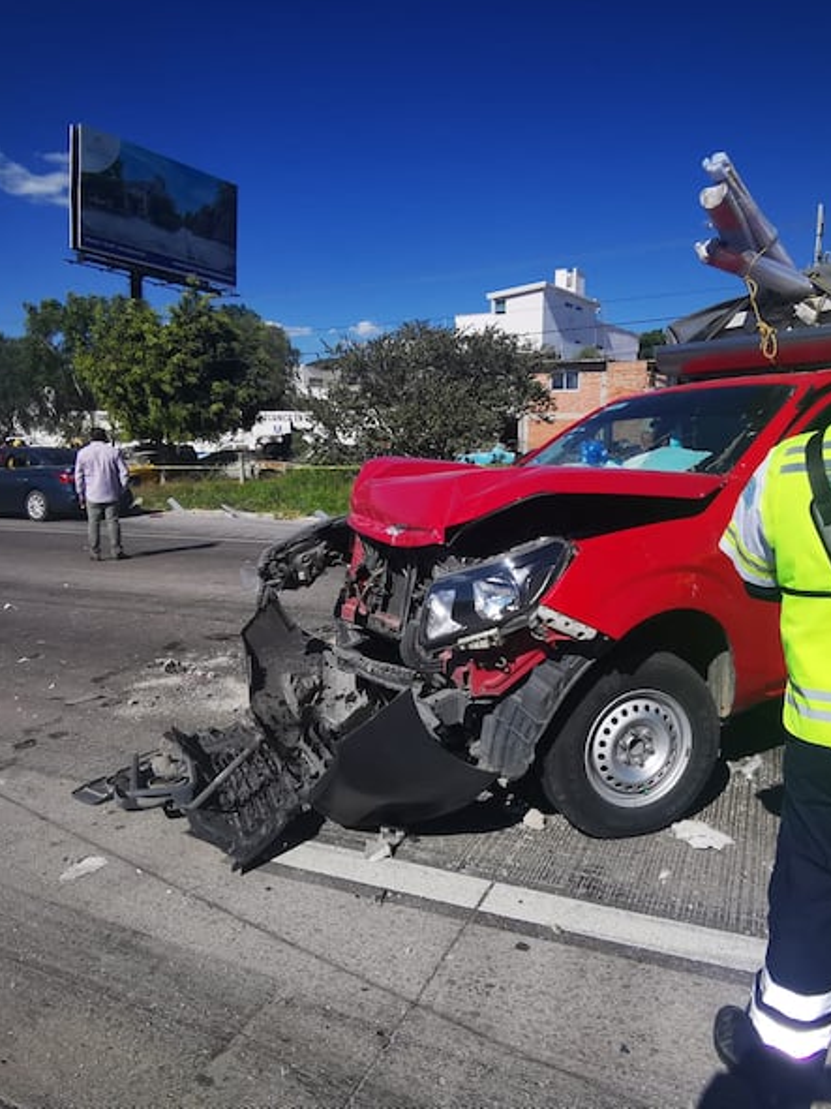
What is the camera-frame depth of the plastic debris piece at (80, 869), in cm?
317.9
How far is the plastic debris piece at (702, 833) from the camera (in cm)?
332.6
